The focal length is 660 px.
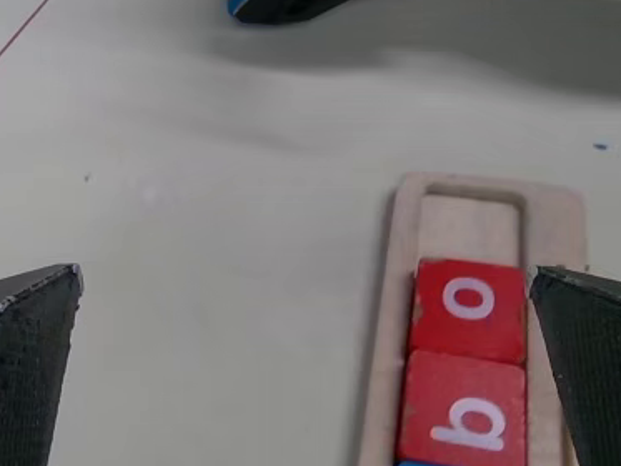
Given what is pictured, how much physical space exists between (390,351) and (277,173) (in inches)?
3.09

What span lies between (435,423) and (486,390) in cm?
1.7

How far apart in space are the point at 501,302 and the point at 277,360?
0.220 feet

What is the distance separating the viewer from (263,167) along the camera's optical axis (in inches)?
9.31

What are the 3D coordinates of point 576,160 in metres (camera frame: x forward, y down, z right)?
(0.234, -0.025, 0.091)

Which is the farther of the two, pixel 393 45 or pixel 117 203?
pixel 393 45

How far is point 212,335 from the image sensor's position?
198 millimetres

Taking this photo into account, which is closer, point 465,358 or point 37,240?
point 465,358

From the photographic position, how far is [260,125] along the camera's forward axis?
247mm

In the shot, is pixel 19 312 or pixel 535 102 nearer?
pixel 19 312

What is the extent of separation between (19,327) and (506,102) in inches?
8.43

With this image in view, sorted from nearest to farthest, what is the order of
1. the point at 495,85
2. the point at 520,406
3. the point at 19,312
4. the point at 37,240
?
1. the point at 19,312
2. the point at 520,406
3. the point at 37,240
4. the point at 495,85

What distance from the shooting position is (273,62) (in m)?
0.267

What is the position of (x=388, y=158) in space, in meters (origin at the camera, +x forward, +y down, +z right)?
(0.238, -0.026, 0.027)

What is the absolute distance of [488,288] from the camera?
0.645 feet

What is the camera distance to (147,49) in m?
0.274

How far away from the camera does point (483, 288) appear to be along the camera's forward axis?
0.197 metres

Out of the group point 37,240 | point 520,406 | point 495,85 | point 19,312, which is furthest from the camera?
point 495,85

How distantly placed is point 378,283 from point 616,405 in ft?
0.419

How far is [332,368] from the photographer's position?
0.192 metres

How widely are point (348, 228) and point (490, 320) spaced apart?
5.5cm

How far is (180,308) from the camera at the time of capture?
0.203 metres

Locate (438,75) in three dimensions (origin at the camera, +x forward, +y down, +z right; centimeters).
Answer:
(26.0, -6.1, 4.9)
